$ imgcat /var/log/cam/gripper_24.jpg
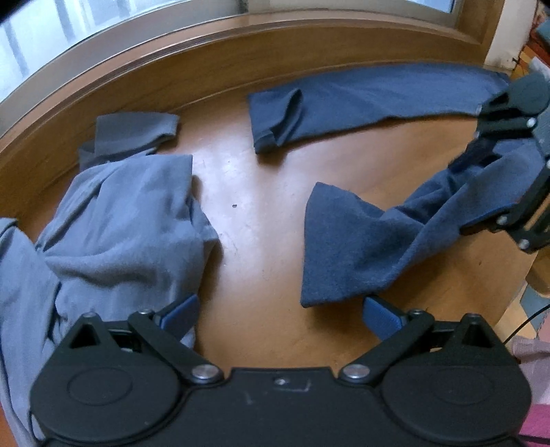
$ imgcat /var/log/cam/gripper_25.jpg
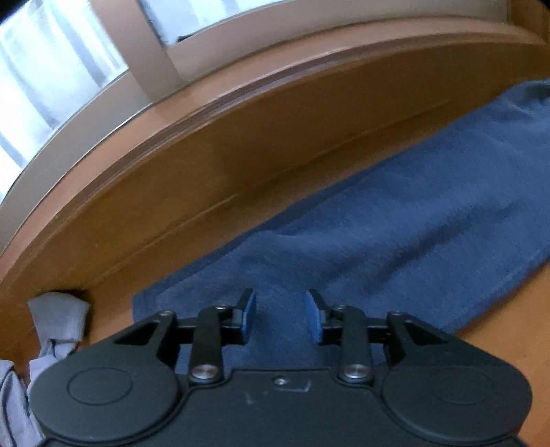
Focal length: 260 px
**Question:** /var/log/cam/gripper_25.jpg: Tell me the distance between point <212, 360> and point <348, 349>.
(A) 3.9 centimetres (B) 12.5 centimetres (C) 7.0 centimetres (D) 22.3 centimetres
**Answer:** A

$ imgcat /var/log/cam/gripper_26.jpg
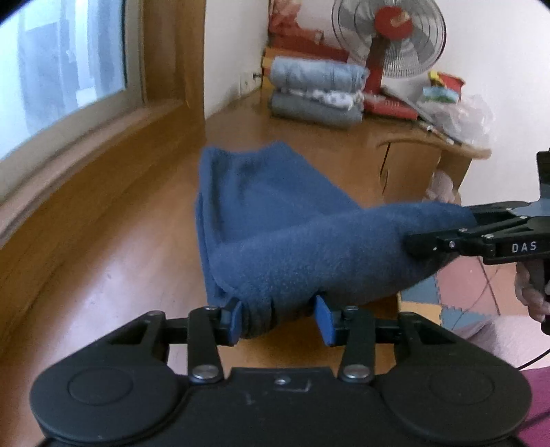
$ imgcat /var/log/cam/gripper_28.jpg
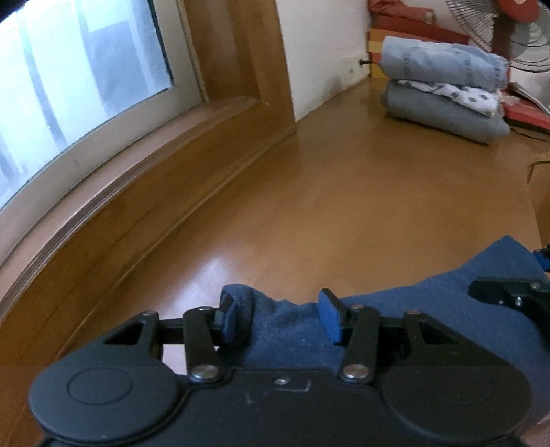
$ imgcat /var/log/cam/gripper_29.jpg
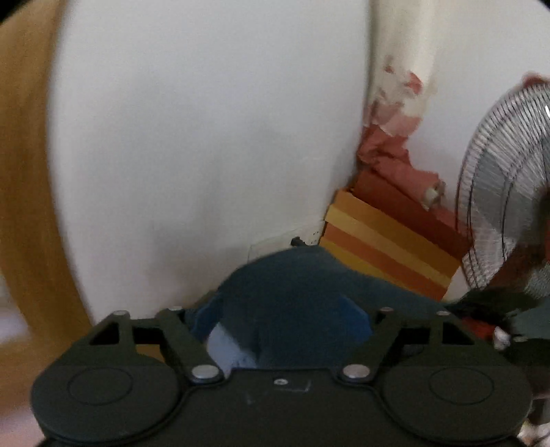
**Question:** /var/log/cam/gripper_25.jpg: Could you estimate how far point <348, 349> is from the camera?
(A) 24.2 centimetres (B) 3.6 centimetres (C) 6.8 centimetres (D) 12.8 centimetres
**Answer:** C

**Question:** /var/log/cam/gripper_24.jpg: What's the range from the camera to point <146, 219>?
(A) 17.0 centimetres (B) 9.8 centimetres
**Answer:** A

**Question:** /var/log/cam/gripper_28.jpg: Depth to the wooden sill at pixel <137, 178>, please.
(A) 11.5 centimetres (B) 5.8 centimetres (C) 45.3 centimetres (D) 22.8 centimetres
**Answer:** D

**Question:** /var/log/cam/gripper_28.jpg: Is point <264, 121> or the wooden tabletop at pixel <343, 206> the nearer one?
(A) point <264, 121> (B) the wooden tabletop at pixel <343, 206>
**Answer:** B

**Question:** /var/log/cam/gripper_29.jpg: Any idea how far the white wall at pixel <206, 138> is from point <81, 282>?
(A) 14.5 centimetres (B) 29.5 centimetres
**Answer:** B

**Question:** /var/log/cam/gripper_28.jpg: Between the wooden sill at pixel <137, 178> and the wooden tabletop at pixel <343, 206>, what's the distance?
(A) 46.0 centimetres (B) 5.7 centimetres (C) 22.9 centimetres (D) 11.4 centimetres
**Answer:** C

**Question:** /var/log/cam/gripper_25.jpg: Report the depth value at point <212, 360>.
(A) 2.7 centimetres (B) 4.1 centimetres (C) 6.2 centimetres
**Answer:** C

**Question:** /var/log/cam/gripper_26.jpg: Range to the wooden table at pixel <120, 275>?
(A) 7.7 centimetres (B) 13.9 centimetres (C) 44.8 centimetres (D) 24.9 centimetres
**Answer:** D

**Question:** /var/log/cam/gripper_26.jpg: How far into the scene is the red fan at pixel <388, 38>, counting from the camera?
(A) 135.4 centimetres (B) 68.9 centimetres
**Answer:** B

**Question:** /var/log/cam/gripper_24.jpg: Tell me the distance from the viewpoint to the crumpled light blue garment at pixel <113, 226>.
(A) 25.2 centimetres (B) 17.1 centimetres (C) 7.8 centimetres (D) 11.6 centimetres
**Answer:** B

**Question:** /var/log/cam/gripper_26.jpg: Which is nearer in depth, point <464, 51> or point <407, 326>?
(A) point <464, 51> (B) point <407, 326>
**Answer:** B

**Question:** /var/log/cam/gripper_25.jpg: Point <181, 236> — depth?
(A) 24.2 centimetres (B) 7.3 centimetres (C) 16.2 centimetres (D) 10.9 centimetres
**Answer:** A

